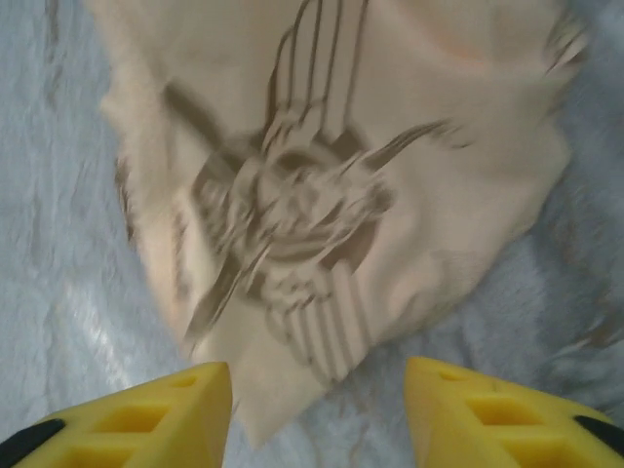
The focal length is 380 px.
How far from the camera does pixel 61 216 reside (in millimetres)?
222

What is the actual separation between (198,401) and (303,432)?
13.3 cm

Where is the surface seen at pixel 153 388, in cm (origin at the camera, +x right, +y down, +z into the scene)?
(-3.2, 3.1, 7.6)

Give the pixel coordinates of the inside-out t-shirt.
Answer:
(322,195)

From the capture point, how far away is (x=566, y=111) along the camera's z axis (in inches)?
9.16

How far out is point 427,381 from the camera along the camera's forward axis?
0.251 feet

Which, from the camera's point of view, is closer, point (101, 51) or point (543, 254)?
point (543, 254)

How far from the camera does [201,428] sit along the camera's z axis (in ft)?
0.24

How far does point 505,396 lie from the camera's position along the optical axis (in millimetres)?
71

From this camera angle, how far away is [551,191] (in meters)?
0.22

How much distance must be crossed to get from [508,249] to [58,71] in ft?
1.00

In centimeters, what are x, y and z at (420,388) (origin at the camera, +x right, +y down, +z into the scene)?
(2.3, 3.3, 8.0)

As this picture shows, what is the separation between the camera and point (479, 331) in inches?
7.77

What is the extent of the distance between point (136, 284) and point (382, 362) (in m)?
0.14

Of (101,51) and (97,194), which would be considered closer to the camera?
(97,194)

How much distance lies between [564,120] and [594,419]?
224 millimetres

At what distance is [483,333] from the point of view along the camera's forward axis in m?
0.20

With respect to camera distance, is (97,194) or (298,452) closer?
(298,452)
